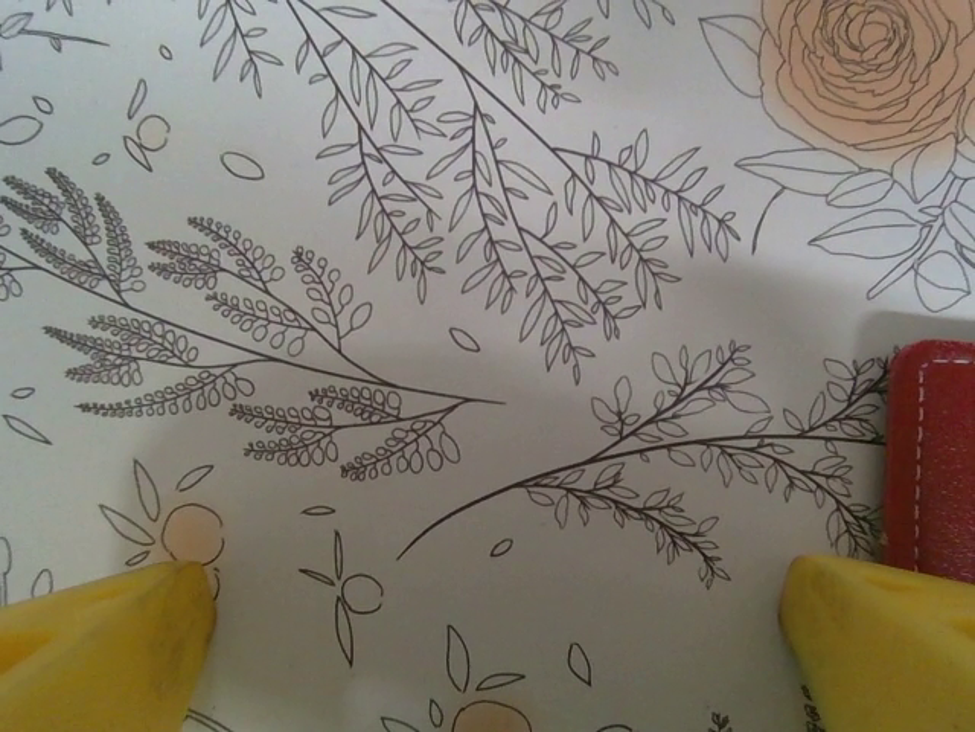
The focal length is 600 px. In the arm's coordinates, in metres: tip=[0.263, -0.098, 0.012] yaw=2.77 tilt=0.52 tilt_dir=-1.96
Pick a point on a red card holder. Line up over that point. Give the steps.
Red card holder: pixel (930, 496)
Where the gripper would land: (504, 582)
Offset right in the image ≈ 0.063 m
Offset up in the image ≈ 0.013 m
Image right, in the arm's axes = (cos(yaw), sin(yaw)) = (cos(2.77), sin(2.77)) = (-0.932, 0.363)
Image up, in the arm's axes = (-sin(yaw), cos(yaw)) = (-0.363, -0.932)
Move = offset right * image right + offset up * image up = 0.063 * (-0.932, 0.363) + 0.013 * (-0.363, -0.932) = (-0.063, 0.011) m
Goal = tip + move = (0.263, -0.098) + (-0.063, 0.011) = (0.200, -0.087) m
Length of the move = sqrt((-0.063)^2 + 0.011^2) = 0.064 m
Lined up before the move (within 0.02 m)? 0.064 >= 0.02, so no
